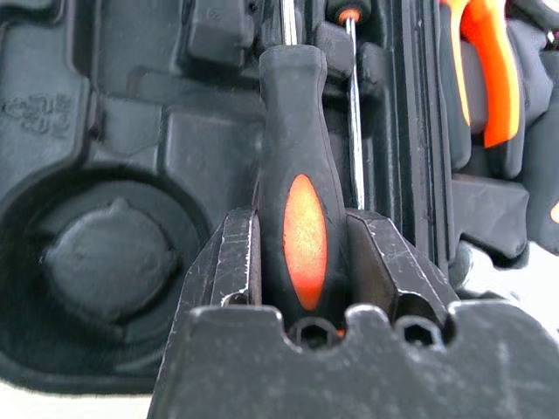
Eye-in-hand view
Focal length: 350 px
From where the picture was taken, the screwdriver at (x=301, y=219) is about 8.1 centimeters away.
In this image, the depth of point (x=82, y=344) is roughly 8.7 centimeters.
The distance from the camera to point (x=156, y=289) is 9.6 centimeters.
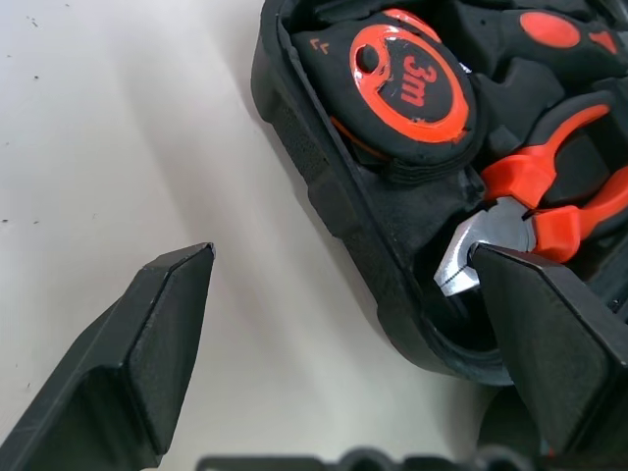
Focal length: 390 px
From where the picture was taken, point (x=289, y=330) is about 12.3 centimeters away.
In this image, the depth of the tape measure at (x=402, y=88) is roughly 12.4 centimeters.
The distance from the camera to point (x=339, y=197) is 11.3 centimeters.
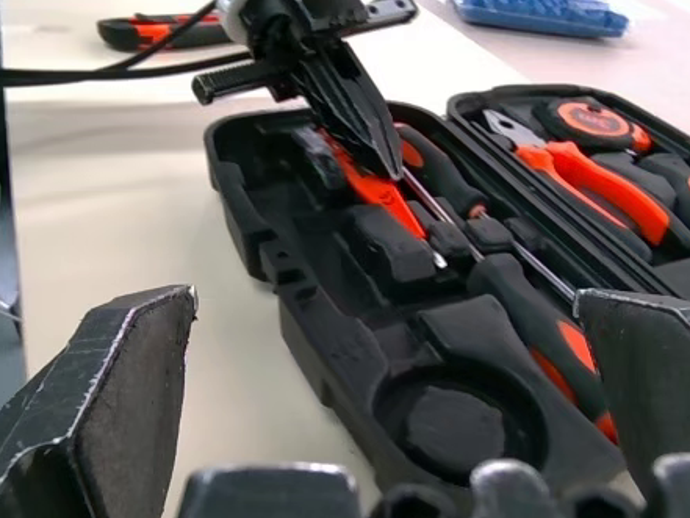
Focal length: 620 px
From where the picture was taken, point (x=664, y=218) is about 29.7 centimeters away.
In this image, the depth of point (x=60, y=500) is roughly 5.9 centimeters.
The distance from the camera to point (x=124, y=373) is 7.0 centimeters.
